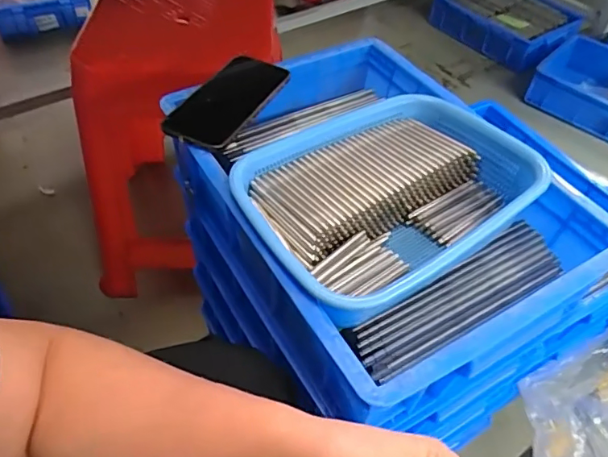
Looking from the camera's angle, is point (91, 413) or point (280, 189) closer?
point (91, 413)

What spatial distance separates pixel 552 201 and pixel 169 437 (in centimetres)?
40.2

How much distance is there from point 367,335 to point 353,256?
0.077 meters

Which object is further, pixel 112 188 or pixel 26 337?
pixel 112 188

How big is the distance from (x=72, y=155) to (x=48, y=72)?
300 mm

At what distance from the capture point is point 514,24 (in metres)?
1.668

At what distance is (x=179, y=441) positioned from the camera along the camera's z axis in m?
0.314

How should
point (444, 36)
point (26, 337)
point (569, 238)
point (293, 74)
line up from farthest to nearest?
point (444, 36)
point (293, 74)
point (569, 238)
point (26, 337)

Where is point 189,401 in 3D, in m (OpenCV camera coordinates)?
(-0.074, 0.111, 0.325)

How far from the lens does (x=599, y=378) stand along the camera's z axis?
85.4cm

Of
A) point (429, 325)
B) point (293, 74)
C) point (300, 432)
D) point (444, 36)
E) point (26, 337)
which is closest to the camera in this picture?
point (300, 432)

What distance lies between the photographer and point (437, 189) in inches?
21.70

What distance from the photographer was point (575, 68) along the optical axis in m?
1.535

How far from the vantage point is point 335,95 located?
27.06 inches

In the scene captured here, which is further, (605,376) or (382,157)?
(605,376)

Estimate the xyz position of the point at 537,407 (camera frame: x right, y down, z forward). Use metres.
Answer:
(0.360, 0.275, 0.789)

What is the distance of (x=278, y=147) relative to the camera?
1.668 ft

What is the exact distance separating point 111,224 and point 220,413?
644mm

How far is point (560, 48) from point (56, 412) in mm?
1669

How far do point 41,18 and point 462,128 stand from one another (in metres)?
1.361

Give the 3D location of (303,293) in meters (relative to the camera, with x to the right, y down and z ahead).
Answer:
(-0.001, 0.051, 0.398)

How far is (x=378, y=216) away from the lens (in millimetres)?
510

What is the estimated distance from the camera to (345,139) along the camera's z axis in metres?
0.548
